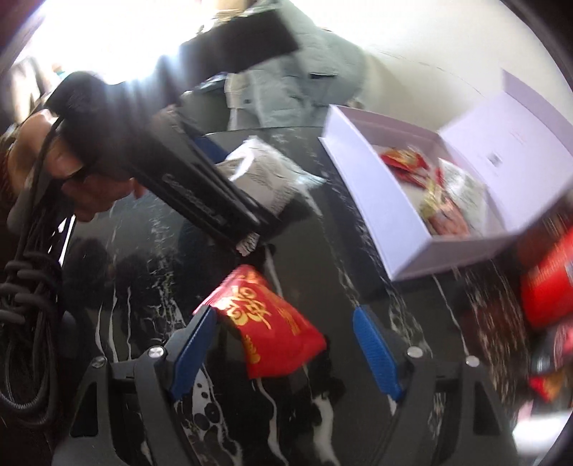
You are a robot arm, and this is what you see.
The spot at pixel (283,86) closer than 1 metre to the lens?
yes
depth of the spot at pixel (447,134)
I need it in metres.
The spot at pixel (447,134) sits about 0.270 metres away.
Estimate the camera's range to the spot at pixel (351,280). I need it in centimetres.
Estimated at 17.0 centimetres.
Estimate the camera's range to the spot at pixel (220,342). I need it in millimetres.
That's 132 millimetres.
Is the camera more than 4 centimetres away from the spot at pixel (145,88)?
yes
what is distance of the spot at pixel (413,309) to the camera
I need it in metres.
It's roughly 0.161 metres from the lens.
